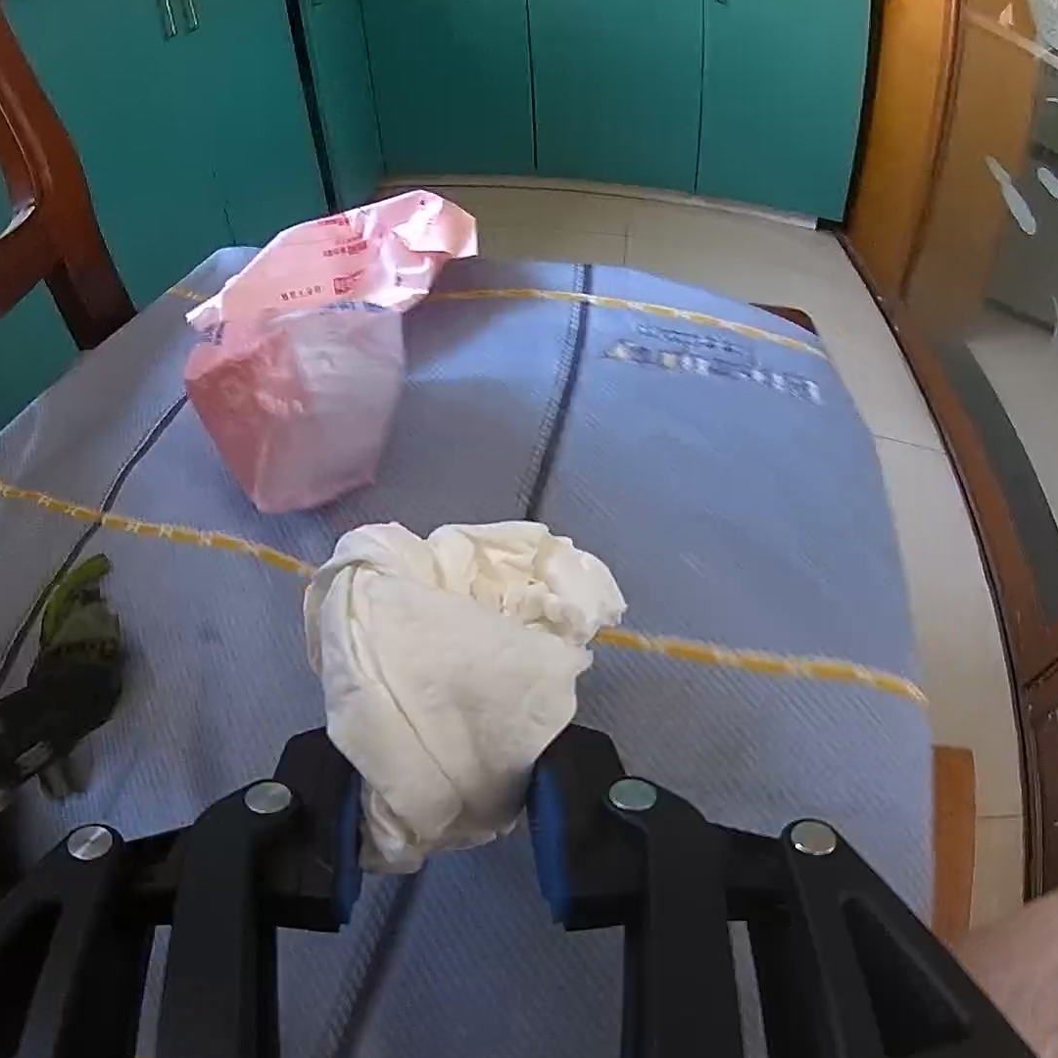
Would a gripper nudging the pink bag located at [303, 406] straight to the image's vertical midline push it left or right?
(1) right
(2) left
=> (1)
Which half of a non-mirrored copy of this photo contains the part of the pink bag located at [303, 406], right or left?
(1) right
(2) left
=> (2)
